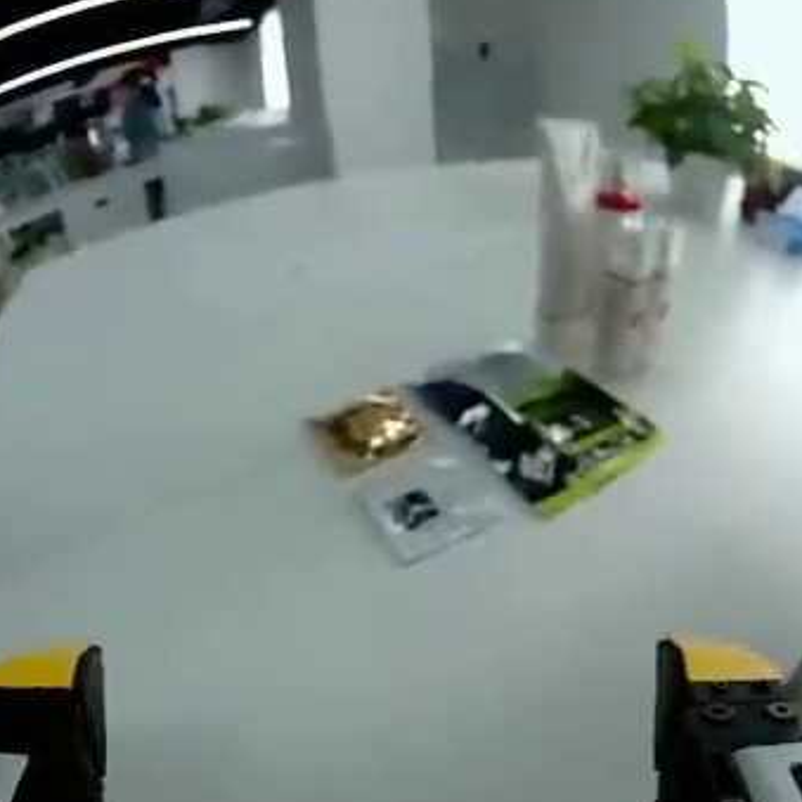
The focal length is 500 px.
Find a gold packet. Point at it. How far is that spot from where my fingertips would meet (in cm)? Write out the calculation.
Where the fingertips would meet: at (356, 628), depth: about 12.4 cm
Gold packet: at (370, 431), depth: about 32.9 cm
Ahead = object depth - fingertip depth = 32.9 - 12.4 = 20.5 cm
Right of the fingertips: about 0.5 cm
Down from the fingertips: about -5.2 cm
Straight-line distance = sqrt(ahead^2 + right^2 + down^2) = sqrt(20.5^2 + 0.5^2 + (-5.2)^2) = 21.2 cm
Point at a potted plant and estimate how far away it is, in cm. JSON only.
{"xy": [706, 114], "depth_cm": 65.9}
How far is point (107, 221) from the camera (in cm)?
187.3
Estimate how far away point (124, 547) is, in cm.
26.6
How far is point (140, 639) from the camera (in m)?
0.217
